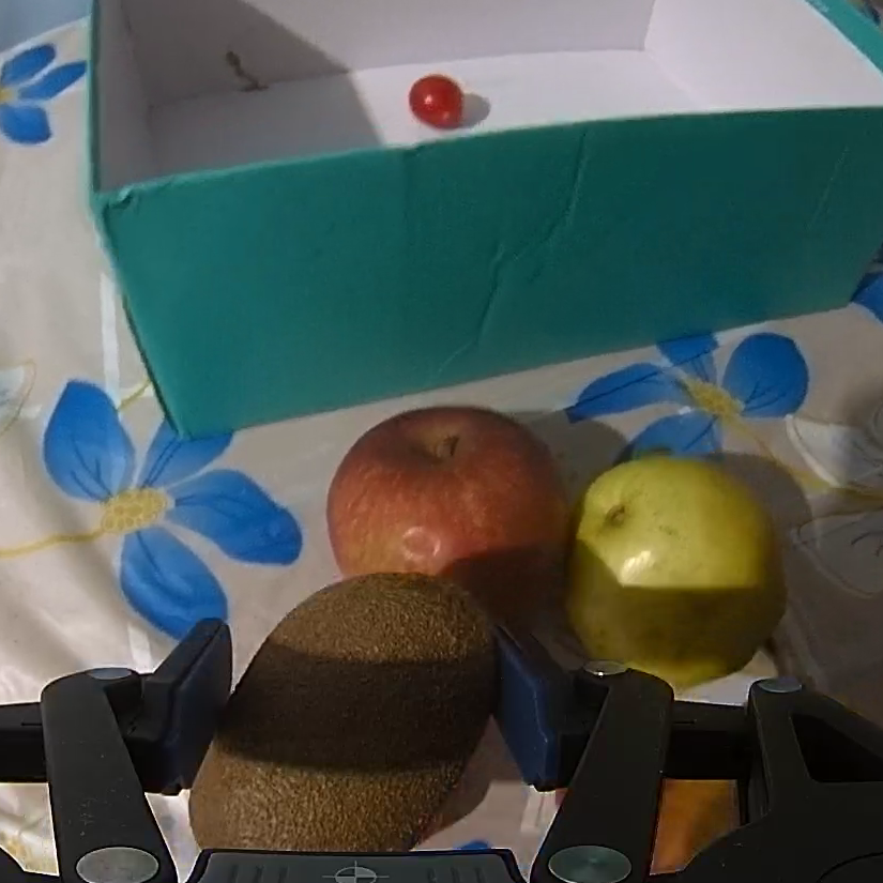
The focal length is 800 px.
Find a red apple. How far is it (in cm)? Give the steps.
Pixel: (442, 490)
Endpoints: (337, 470), (570, 534)
Apparent span = sqrt((570 - 337)**2 + (534 - 470)**2) = 242 px
True span ~ 6.3 cm
Distance = focal length * true span / apparent span = 800 * 6.3 / 242 = 20.8 cm
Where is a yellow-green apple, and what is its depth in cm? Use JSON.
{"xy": [673, 592], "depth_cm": 18.4}
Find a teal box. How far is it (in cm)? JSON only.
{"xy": [691, 142], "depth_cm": 19.9}
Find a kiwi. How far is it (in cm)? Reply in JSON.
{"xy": [352, 722], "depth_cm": 12.0}
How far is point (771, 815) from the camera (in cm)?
6.4
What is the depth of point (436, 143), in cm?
18.3
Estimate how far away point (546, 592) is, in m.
0.200
